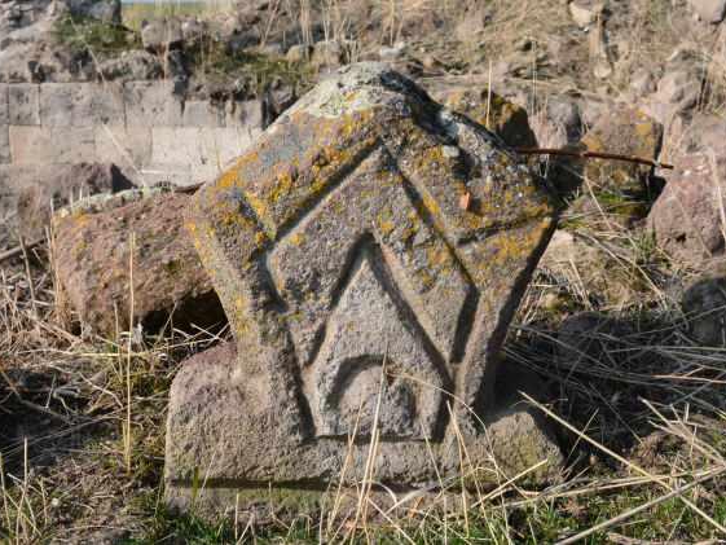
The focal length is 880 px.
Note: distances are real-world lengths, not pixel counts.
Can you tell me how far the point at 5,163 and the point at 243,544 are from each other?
20.7 feet

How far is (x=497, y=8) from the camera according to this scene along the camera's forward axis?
7838 mm

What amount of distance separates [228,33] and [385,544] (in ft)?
20.6

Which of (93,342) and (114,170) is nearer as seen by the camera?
(93,342)

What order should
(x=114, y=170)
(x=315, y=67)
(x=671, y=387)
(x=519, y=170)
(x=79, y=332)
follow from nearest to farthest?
1. (x=519, y=170)
2. (x=671, y=387)
3. (x=79, y=332)
4. (x=114, y=170)
5. (x=315, y=67)

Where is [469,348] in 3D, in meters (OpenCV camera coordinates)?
(0.28, 0.20, 2.31)

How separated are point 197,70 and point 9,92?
166cm

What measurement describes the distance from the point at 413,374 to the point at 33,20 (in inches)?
265

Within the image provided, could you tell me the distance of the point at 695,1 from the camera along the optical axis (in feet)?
24.0

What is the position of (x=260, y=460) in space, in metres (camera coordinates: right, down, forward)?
(-0.27, 0.50, 2.34)

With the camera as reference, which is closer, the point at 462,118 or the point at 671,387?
the point at 462,118

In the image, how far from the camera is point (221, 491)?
7.76 feet

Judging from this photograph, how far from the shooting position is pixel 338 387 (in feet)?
7.60

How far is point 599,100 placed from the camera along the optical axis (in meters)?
6.74

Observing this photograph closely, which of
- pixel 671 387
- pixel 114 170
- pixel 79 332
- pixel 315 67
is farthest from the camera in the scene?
pixel 315 67

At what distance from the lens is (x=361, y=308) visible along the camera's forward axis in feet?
7.42

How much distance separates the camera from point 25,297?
3529 millimetres

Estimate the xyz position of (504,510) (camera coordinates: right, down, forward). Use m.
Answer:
(0.36, 0.60, 2.21)

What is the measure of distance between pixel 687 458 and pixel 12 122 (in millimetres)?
6715

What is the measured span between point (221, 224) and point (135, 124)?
18.0ft

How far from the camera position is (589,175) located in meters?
4.38

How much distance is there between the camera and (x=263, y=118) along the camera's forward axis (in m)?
7.09

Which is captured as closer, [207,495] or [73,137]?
[207,495]
